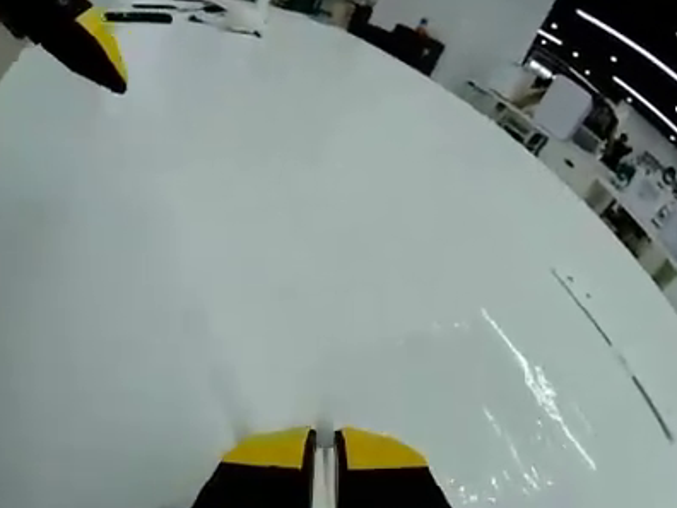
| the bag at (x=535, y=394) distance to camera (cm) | 23.2 |
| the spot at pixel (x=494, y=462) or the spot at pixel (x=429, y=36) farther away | spot at pixel (x=429, y=36) |
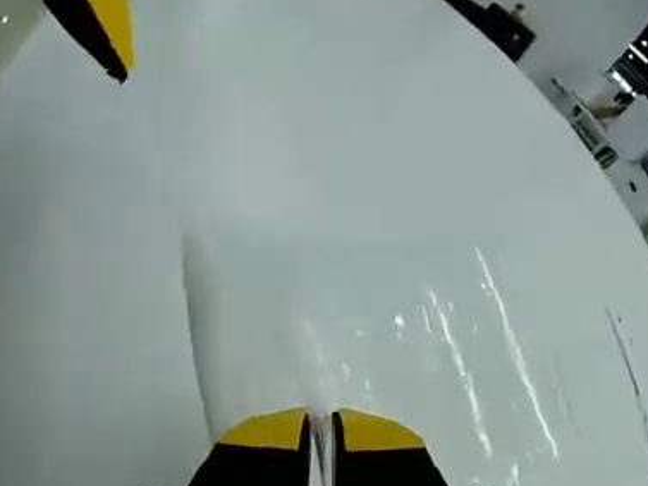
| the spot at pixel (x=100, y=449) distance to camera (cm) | 9.8 |
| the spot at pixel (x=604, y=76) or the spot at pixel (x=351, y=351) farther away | spot at pixel (x=604, y=76) |
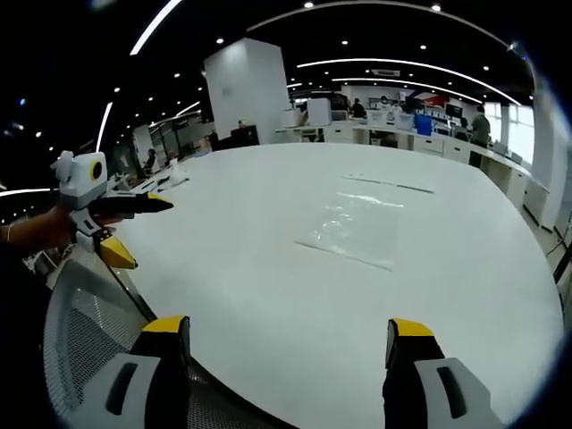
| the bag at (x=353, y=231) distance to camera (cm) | 33.9 |
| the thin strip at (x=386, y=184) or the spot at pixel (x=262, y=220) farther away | thin strip at (x=386, y=184) |
